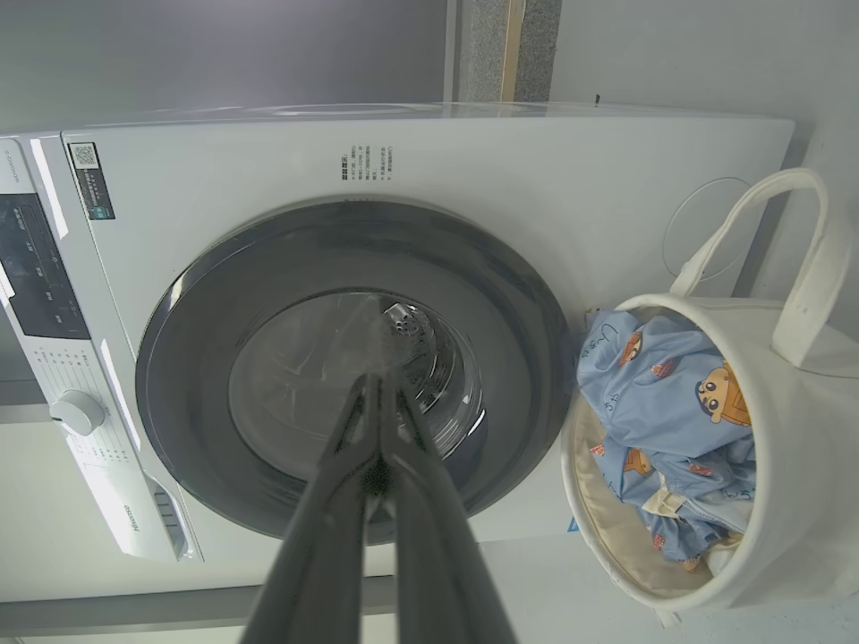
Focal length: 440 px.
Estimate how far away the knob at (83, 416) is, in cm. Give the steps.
Actual size ~ 5.0 cm
Opposite edges: (59, 398), (97, 426)
Apparent size = sqrt((97 - 59)**2 + (426 - 398)**2) = 47 px
Distance from the camera = focal length * actual size / apparent size = 440 * 5.0 / 47 = 46.8 cm
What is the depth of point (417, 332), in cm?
55.4
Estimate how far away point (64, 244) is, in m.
0.399
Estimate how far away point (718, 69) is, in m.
0.526
